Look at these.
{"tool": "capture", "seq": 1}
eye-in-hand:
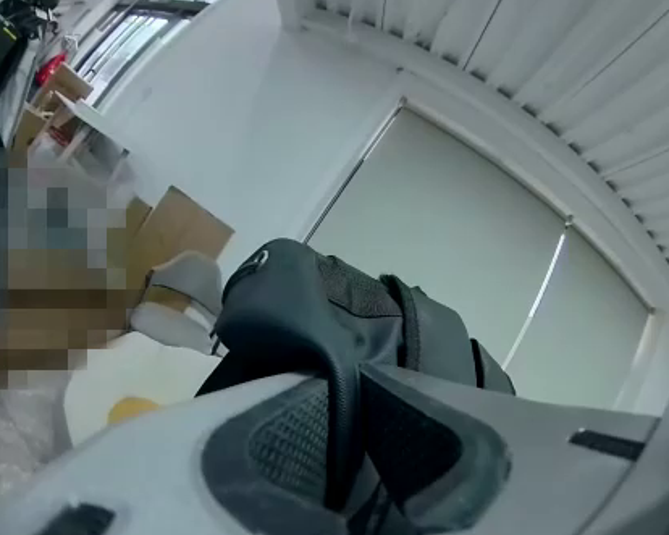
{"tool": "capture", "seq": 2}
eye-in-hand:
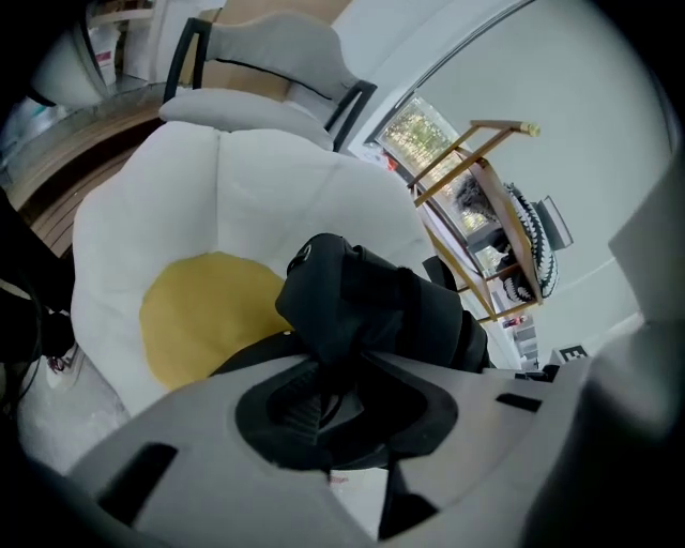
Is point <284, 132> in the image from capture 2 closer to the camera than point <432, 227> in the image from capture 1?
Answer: Yes.
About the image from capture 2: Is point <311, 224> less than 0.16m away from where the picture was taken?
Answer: No.
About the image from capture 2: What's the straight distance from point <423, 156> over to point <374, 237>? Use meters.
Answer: 0.89m.
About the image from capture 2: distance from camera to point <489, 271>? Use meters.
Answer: 0.91m.
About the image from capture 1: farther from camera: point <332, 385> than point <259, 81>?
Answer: No.
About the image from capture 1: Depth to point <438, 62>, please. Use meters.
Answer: 1.36m.
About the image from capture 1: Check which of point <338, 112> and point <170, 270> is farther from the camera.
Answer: Point <338, 112>.
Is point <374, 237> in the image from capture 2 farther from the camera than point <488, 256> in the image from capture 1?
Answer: No.
